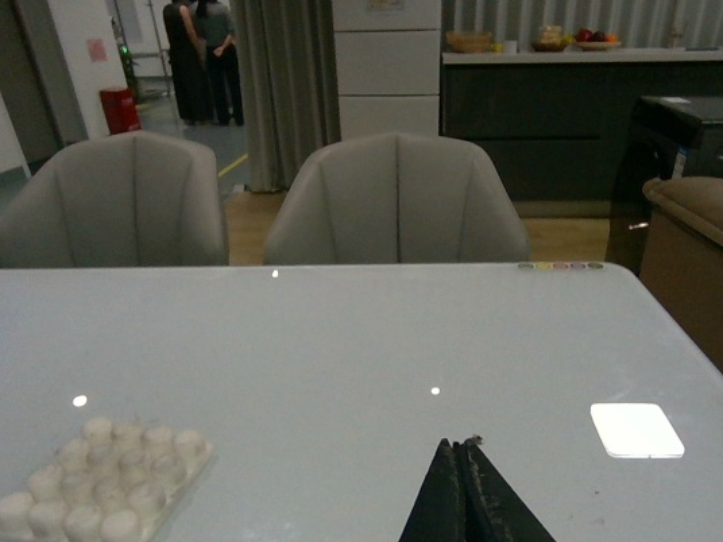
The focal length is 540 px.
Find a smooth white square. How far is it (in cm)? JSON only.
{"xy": [637, 430], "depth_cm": 53.1}
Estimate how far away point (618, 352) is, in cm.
65.5
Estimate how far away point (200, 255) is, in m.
0.99
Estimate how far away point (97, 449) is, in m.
0.47
